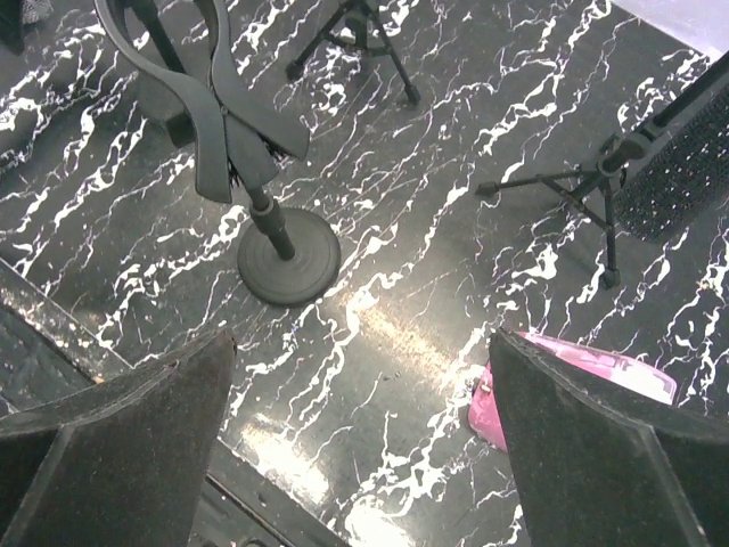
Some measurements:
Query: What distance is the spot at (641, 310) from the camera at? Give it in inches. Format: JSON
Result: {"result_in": 18.7}
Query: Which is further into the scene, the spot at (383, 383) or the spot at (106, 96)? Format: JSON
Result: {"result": "spot at (106, 96)"}
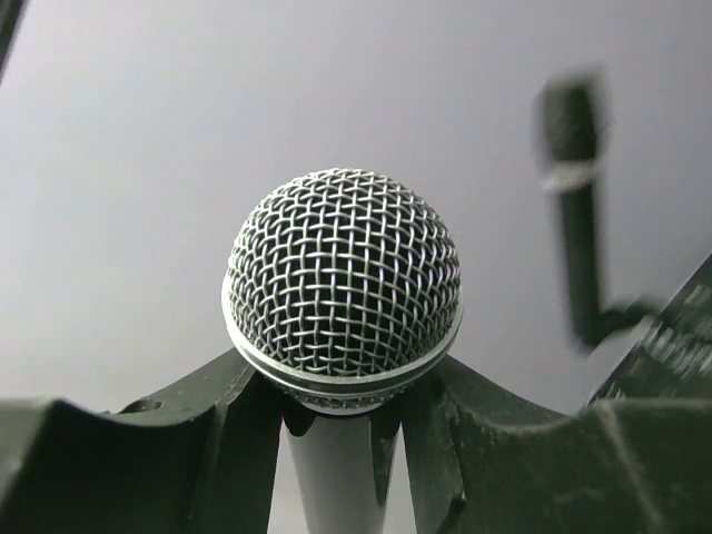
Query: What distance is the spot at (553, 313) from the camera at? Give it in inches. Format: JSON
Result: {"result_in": 27.5}
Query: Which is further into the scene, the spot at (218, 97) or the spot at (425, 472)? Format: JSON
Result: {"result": "spot at (218, 97)"}
